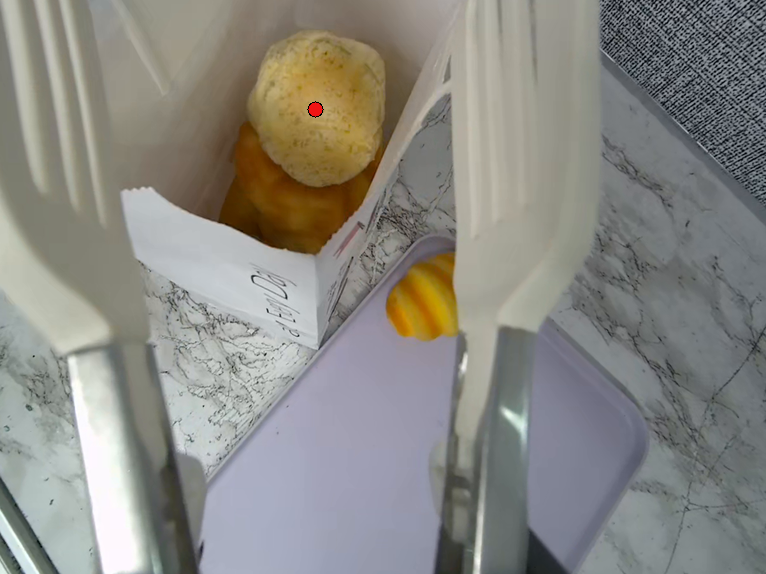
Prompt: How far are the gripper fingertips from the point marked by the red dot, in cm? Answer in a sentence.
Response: Right now, the point marked by the red dot is 20.3 centimeters from the gripper tips.

